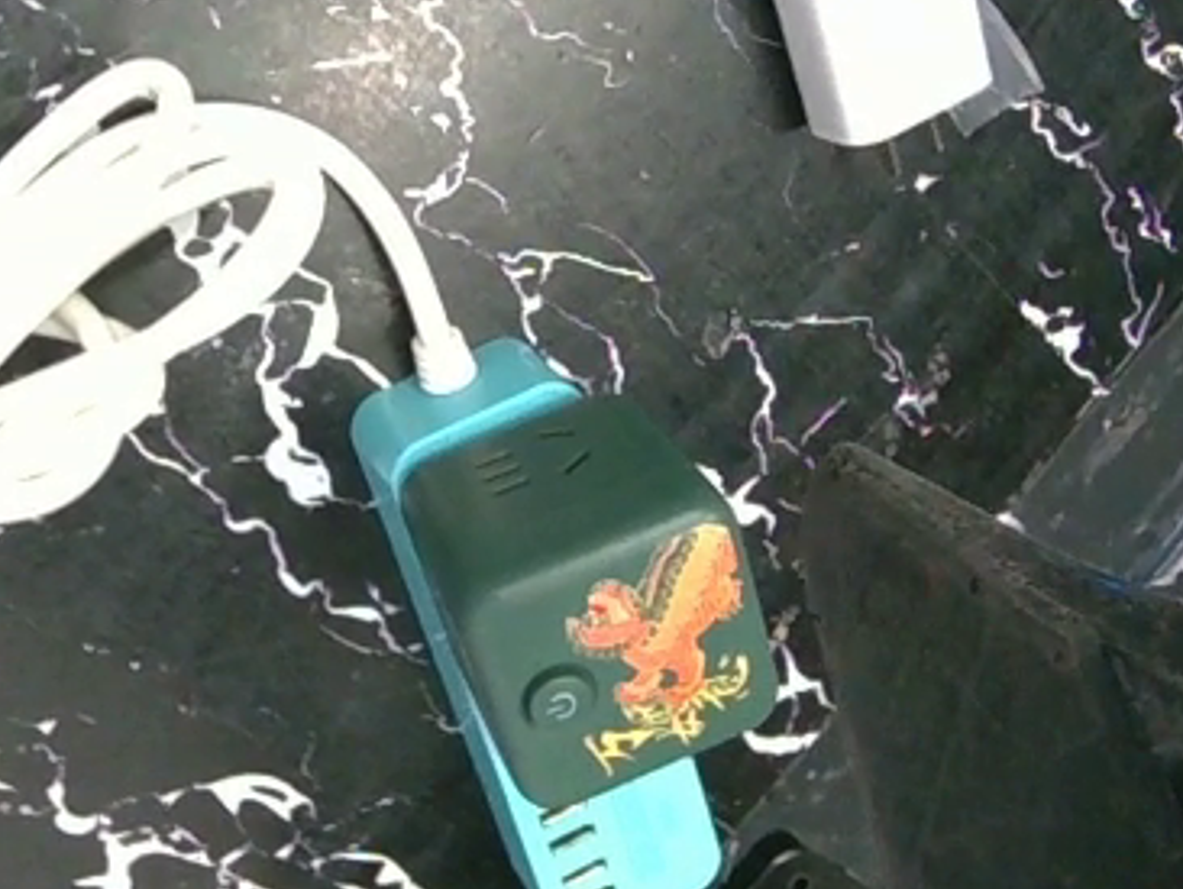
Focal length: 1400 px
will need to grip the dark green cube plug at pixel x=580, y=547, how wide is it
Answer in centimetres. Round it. ~6 centimetres.
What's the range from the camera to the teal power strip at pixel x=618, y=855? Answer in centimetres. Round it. ~36 centimetres.
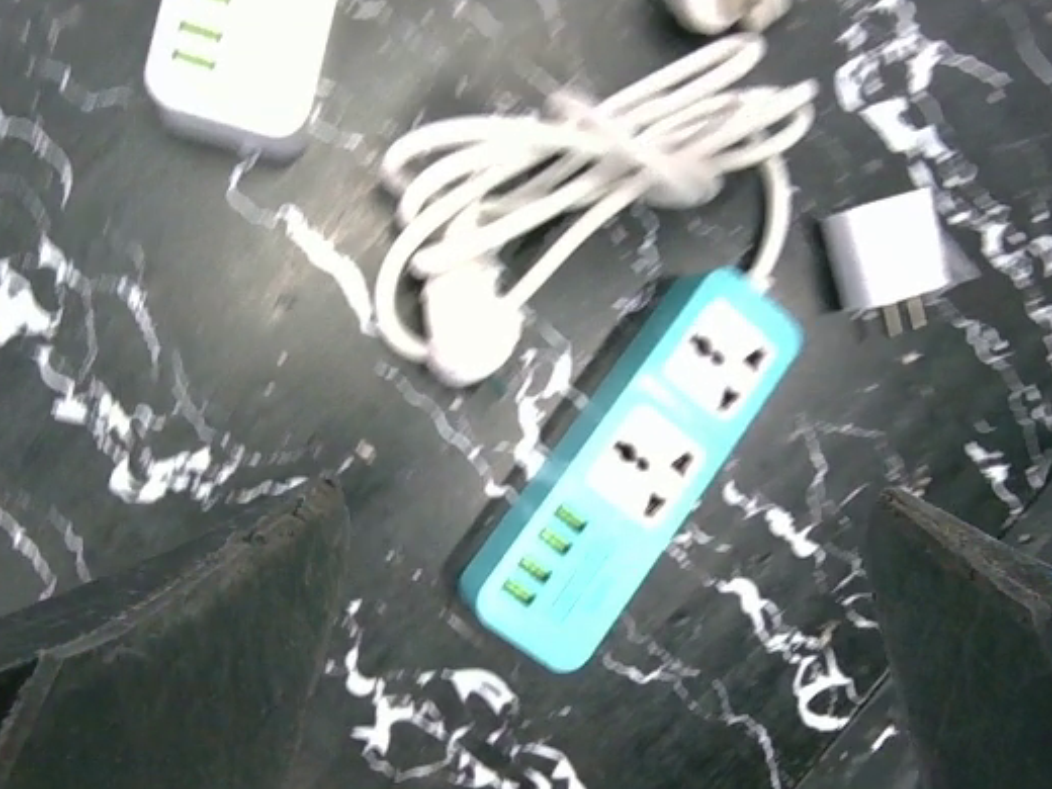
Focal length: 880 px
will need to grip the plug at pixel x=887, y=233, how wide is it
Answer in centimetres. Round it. ~5 centimetres.
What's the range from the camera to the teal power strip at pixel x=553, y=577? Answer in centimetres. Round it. ~31 centimetres.
